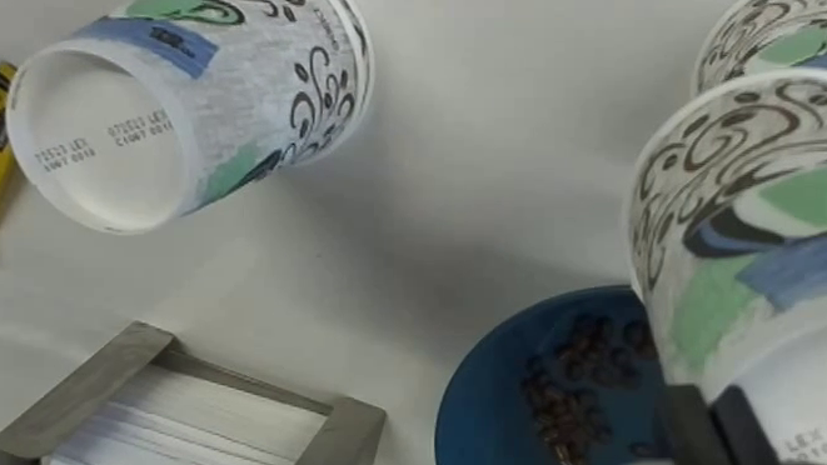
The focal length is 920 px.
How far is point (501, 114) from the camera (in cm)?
38.8
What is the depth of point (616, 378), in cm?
43.6
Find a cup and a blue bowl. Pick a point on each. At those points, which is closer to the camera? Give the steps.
Cup: pixel (203, 88), depth ≈ 28.6 cm
Blue bowl: pixel (548, 406), depth ≈ 44.8 cm
Depths: 28.6 < 44.8
Answer: cup
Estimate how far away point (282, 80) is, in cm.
32.3
